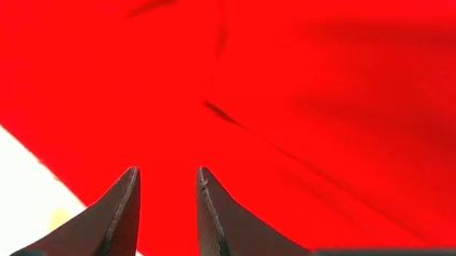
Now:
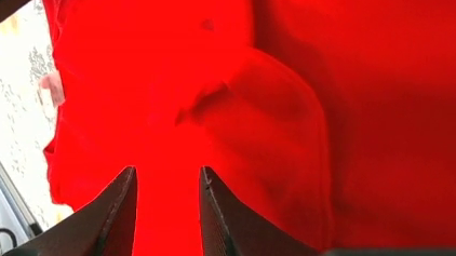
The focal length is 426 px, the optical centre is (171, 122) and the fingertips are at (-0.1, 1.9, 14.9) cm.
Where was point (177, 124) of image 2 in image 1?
[123, 20]
